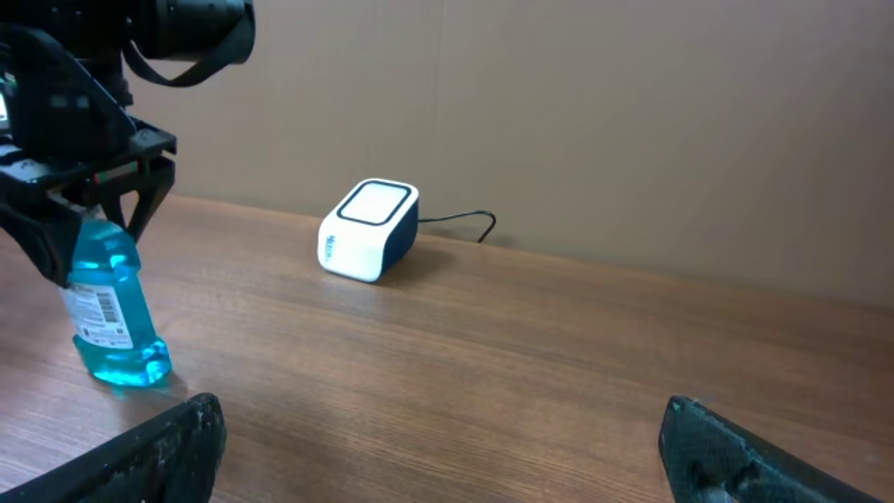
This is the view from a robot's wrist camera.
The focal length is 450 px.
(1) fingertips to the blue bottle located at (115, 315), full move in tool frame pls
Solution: left 24.0 cm, then down 10.8 cm, then forward 20.5 cm
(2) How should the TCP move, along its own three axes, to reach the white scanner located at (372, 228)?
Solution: left 8.4 cm, then down 12.3 cm, then forward 41.3 cm
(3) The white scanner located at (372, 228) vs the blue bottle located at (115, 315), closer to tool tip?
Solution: the blue bottle
